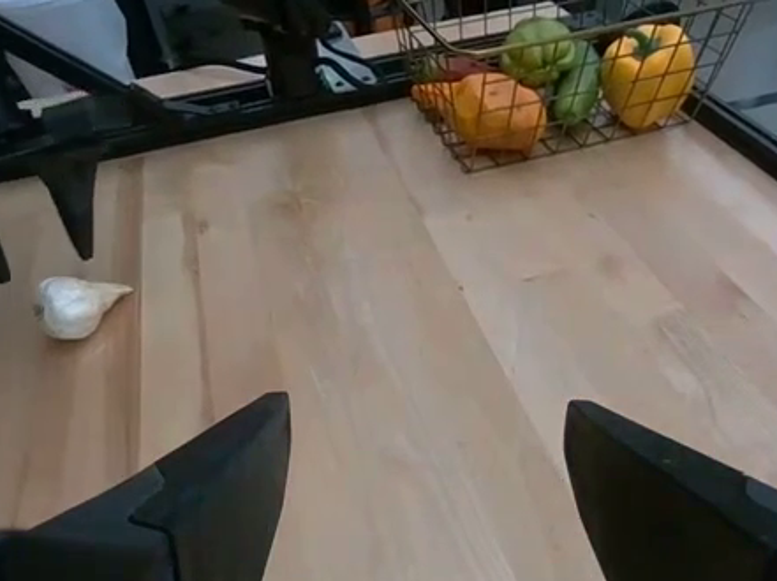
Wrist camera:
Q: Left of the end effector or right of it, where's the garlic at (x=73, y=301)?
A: left
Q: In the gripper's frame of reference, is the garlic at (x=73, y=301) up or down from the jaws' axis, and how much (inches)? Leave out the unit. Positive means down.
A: 2.8
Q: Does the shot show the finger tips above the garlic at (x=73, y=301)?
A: no
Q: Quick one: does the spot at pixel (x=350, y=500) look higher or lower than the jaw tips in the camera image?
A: lower
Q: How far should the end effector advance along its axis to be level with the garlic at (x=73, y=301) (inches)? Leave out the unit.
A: 11.0
